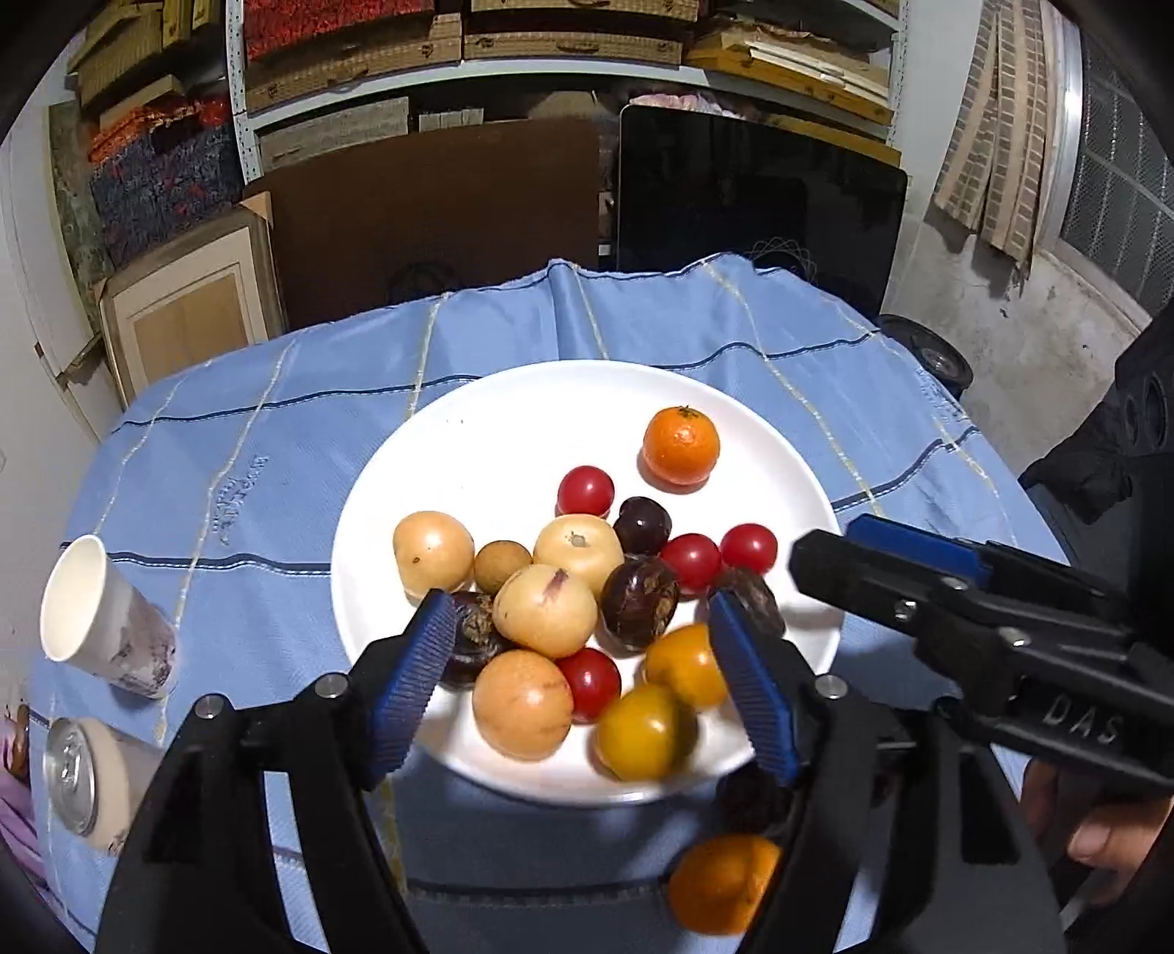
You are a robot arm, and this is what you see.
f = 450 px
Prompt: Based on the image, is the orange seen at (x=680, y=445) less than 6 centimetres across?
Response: Yep.

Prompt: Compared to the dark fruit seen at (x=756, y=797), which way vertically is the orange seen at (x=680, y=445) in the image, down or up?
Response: up

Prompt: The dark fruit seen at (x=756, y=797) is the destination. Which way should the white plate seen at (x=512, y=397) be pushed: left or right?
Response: right

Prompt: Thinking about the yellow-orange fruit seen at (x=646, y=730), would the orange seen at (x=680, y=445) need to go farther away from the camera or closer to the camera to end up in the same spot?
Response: closer

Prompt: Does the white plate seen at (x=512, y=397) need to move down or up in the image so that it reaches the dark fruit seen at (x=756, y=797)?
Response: down

